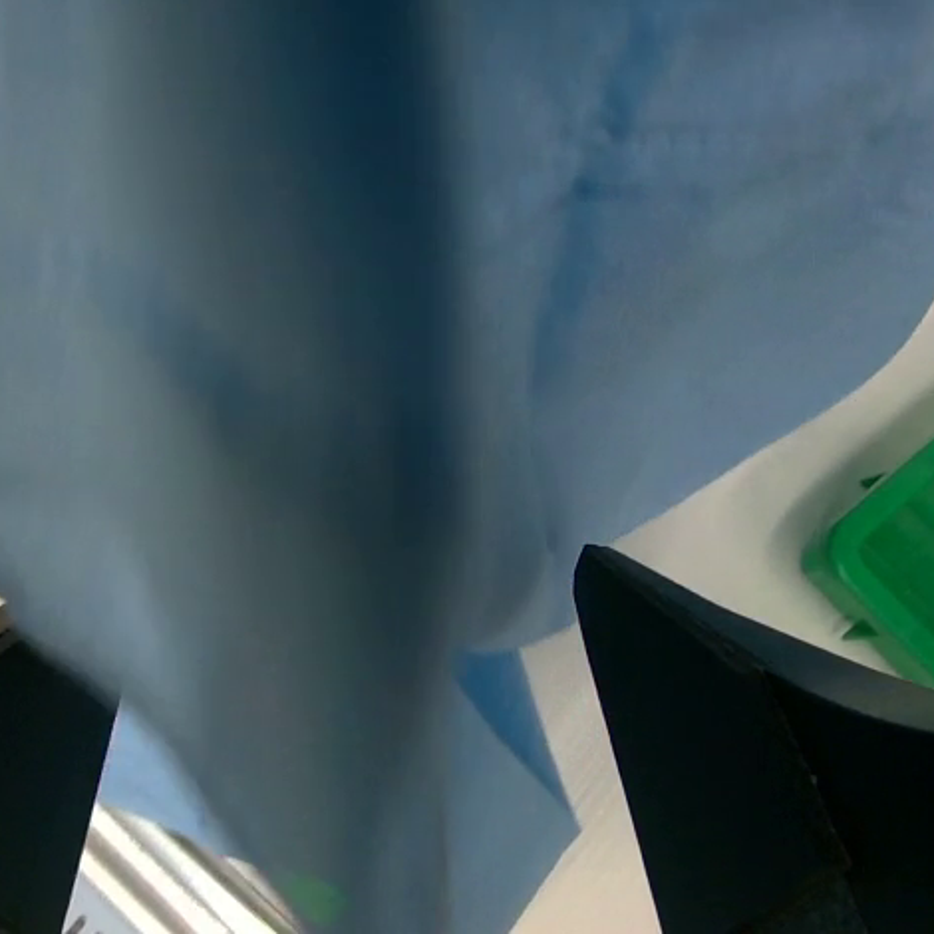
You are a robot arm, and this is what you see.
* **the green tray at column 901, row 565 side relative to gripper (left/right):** Right
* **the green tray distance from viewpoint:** 366 mm
